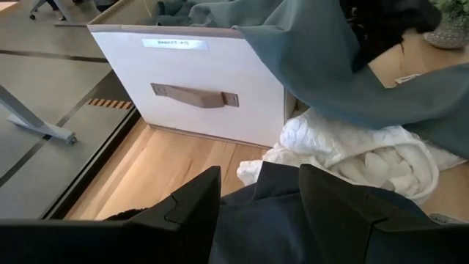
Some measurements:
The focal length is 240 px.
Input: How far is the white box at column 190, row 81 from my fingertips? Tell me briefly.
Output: The white box lies roughly 24.7 centimeters from the fingertips.
